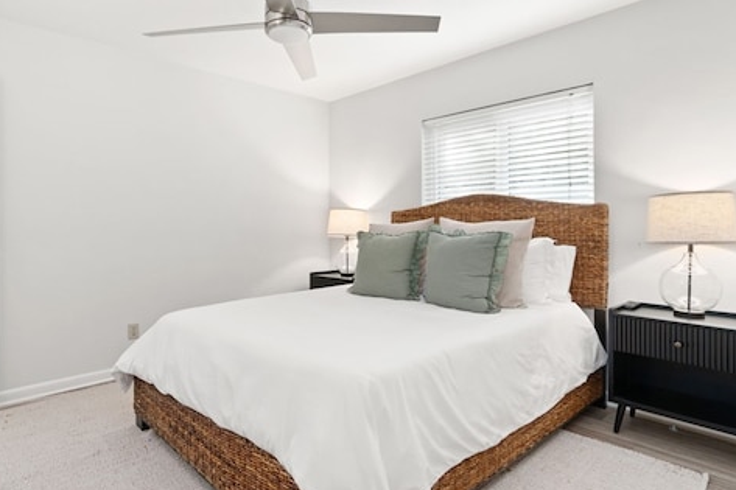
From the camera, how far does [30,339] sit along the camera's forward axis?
10.2ft

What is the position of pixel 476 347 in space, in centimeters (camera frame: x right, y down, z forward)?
(46, 43, 201)

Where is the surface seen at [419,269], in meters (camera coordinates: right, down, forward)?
(0.33, 0.16, 3.02)

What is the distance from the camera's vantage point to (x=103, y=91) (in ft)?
11.1

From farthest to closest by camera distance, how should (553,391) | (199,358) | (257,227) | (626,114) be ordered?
(257,227) > (626,114) > (553,391) > (199,358)

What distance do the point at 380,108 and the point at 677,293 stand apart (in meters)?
2.92

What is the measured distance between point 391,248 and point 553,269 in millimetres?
1024

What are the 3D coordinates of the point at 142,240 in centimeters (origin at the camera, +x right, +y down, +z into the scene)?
(-184, -4, 365)

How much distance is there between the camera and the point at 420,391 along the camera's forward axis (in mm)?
1688

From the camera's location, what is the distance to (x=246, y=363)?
5.99 feet

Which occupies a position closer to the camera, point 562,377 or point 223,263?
point 562,377

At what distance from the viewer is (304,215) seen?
4908 mm

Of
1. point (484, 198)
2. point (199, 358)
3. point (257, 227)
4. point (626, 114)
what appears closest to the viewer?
point (199, 358)

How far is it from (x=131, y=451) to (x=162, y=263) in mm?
1752

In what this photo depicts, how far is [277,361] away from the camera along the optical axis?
1.73 metres

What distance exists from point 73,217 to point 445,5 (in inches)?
117

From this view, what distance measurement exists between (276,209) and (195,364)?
2712 millimetres

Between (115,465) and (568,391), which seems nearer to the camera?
(115,465)

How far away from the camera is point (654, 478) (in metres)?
2.22

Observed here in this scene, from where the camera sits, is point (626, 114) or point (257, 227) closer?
point (626, 114)

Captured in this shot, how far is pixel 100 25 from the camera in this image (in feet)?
10.0

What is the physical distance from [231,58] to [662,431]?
390 centimetres

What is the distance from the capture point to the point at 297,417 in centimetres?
154
